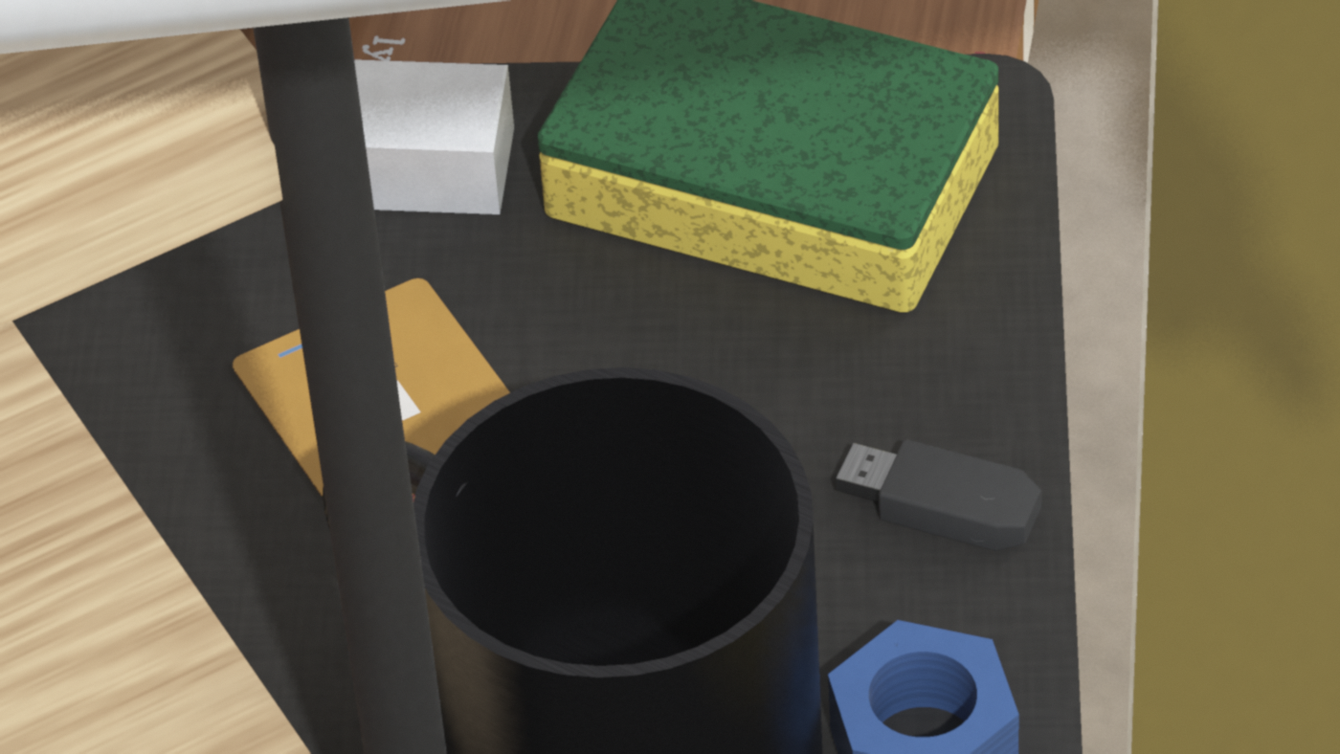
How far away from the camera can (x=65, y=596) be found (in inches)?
45.78

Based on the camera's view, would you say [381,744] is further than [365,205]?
Yes

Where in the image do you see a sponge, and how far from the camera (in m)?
[772, 144], 1.228 m

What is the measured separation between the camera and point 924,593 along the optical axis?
3.837 ft

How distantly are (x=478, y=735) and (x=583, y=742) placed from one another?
0.029 metres

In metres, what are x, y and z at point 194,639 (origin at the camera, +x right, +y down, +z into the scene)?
(-0.110, 0.061, 1.152)

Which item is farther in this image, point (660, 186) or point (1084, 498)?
point (1084, 498)

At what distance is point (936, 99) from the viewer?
4.055 ft

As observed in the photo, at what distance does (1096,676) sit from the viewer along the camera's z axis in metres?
1.939

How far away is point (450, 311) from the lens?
1236mm

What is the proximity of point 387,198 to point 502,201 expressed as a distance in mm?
29

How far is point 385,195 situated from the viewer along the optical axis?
4.119 ft

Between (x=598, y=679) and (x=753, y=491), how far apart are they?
0.081m

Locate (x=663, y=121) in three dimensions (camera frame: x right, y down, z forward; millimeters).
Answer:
(-2, -63, 1235)

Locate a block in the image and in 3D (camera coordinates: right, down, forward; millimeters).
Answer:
[436, 134], at (-58, -60, 1244)

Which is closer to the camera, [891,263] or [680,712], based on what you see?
[680,712]

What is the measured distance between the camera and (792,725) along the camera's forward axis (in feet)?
3.569

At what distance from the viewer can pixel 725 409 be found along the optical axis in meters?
1.091

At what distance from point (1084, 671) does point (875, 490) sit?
0.769 meters
